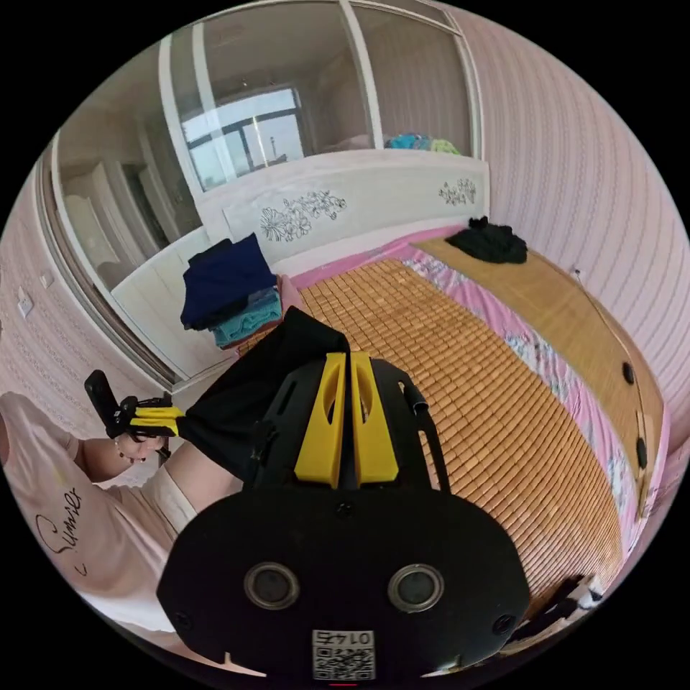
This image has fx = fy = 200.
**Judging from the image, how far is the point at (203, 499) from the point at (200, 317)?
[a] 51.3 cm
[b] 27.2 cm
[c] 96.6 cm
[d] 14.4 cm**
a

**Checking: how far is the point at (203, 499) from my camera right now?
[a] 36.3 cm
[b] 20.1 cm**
a

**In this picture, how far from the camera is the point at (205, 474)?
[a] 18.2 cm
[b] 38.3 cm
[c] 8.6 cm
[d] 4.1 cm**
b

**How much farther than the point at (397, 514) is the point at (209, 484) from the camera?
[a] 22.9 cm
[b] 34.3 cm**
b

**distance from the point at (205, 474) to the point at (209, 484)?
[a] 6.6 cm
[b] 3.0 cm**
b

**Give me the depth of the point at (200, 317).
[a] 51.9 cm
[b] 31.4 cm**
a

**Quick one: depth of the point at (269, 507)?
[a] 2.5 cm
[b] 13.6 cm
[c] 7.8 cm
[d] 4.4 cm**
d

